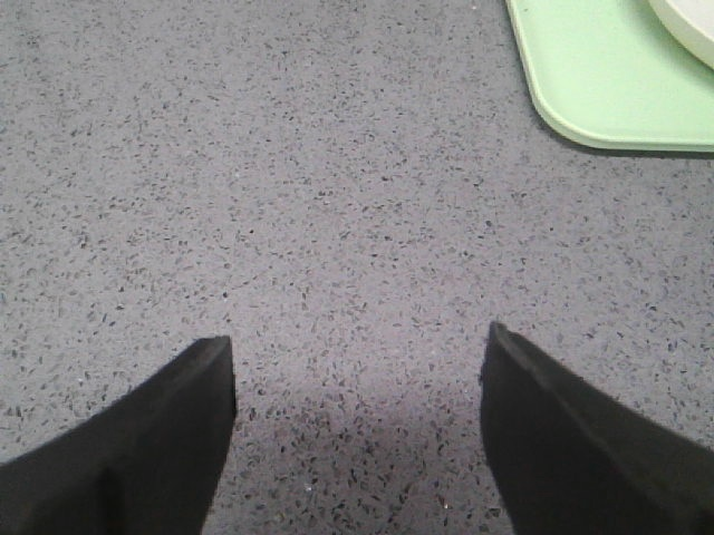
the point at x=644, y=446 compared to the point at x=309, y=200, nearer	point at x=644, y=446
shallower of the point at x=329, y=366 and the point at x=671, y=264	point at x=329, y=366
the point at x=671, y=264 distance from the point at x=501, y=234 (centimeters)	7.7
